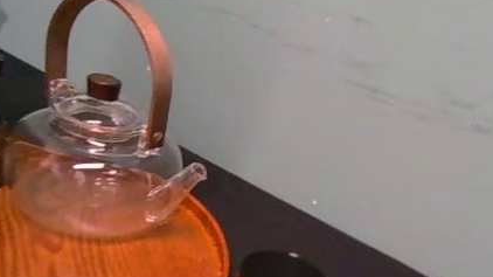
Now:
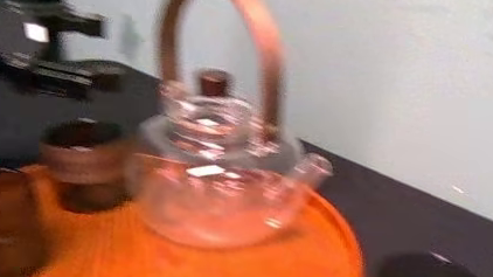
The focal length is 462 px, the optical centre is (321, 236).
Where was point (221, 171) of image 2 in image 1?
[103, 167]
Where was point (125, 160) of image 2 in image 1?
[4, 148]
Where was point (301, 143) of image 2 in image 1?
[180, 148]
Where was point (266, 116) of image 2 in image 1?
[153, 124]
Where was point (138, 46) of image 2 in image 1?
[2, 22]
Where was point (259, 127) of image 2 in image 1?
[143, 132]
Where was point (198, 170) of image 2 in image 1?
[81, 164]
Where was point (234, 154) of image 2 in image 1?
[116, 153]
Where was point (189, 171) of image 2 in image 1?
[73, 164]
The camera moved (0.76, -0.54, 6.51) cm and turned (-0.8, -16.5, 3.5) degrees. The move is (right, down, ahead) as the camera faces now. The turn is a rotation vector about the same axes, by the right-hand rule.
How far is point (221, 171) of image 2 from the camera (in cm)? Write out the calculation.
In image 1: (103, 167)
Lens distortion: small
With the camera's turn undone = (103, 167) rotated by (0.8, 16.5, -3.5) degrees = (246, 175)
Disparity in x = 246 - 221 = 25 px
Pixels from centre = 246 - 321 = -75 px
Depth = (focal length * move right - pixels from centre * move ahead) / disparity = (462 * 0.76 - (-75) * 6.51) / 25 = (351.12 - (-488.25)) / 25 = 839.37 / 25 = 33.6 cm
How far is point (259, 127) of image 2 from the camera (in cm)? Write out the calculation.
In image 1: (143, 132)
Lens distortion: small
With the camera's turn undone = (143, 132) rotated by (0.8, 16.5, -3.5) degrees = (278, 139)
Disparity in x = 278 - 259 = 19 px
Pixels from centre = 278 - 321 = -43 px
Depth = (focal length * move right - pixels from centre * move ahead) / disparity = (462 * 0.76 - (-43) * 6.51) / 19 = (351.12 - (-279.93)) / 19 = 631.05 / 19 = 33.2 cm
